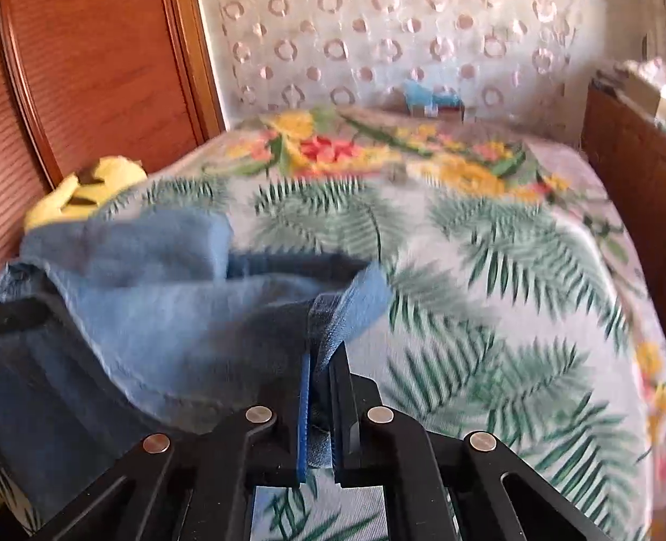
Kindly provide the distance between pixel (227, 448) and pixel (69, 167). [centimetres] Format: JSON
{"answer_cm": 98.2}
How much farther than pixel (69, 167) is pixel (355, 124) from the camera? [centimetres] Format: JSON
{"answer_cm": 59.6}
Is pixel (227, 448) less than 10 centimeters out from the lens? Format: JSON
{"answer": true}
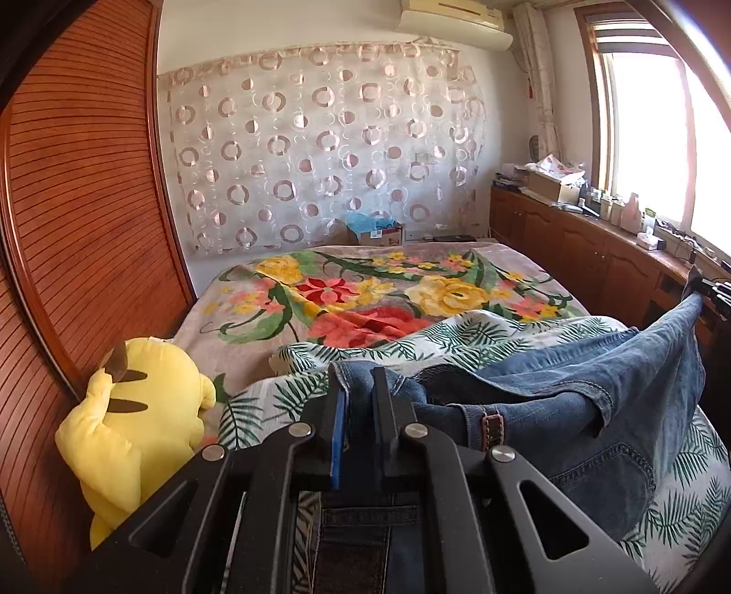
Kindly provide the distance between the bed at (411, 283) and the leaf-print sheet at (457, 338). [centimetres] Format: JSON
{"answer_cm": 58.2}
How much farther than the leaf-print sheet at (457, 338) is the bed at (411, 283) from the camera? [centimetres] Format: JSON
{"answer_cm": 56.3}
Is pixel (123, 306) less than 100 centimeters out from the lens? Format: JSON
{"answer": true}
